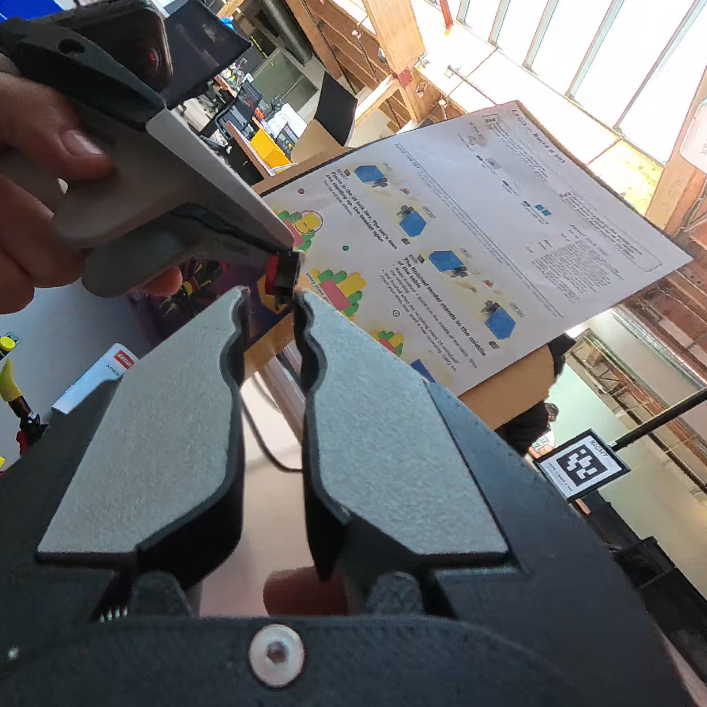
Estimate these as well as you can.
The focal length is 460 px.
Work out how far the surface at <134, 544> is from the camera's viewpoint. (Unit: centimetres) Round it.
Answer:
Approximately 6 cm.
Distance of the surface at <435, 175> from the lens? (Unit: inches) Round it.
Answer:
Its depth is about 21 in.
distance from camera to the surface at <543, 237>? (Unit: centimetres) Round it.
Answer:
Somewhere near 52 cm.
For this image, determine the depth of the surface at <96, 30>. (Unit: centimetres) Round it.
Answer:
Approximately 20 cm.
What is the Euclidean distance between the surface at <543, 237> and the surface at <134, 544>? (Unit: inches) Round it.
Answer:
21 in or so.
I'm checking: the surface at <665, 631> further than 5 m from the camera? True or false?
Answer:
false
